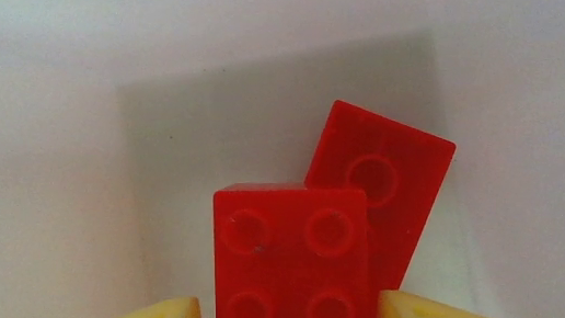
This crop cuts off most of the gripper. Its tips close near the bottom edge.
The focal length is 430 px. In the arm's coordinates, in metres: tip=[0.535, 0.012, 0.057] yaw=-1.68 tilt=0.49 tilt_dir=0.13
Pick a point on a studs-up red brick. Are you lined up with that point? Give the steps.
Studs-up red brick: at (290, 290)
Spot straight below the gripper: (288, 313)
Error right in the image ≈ 0.001 m
Error up in the image ≈ 0.007 m
Image right, in the arm's axes = (cos(yaw), sin(yaw)) = (cos(-1.68), sin(-1.68)) = (-0.109, -0.994)
Image up, in the arm's axes = (-sin(yaw), cos(yaw)) = (0.994, -0.109)
Move = error right · image right + error up · image up = 0.001 · (-0.109, -0.994) + 0.007 · (0.994, -0.109) = (0.007, -0.002) m
Target = tip + move = (0.535, 0.012) + (0.007, -0.002) = (0.542, 0.010) m
Distance to move = √(0.007² + (-0.002)²) = 0.007 m
Lined up (within 0.02 m)? 0.007 < 0.02, so yes
